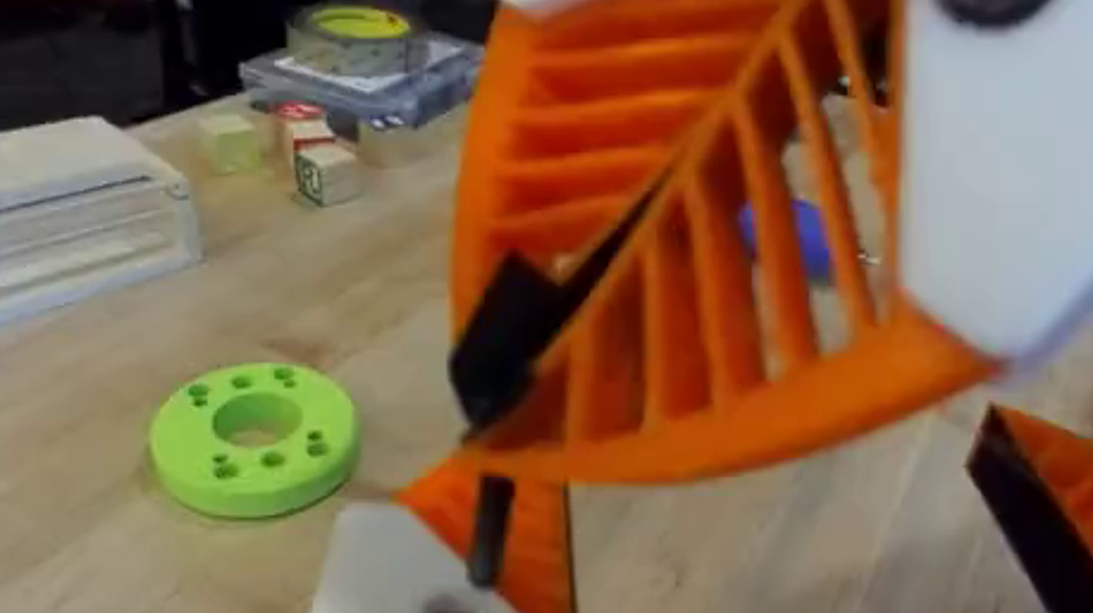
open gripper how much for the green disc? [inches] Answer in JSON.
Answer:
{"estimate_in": 3.4}
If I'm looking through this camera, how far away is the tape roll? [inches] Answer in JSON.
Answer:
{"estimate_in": 26.8}
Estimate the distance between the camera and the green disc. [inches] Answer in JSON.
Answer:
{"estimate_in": 16.0}
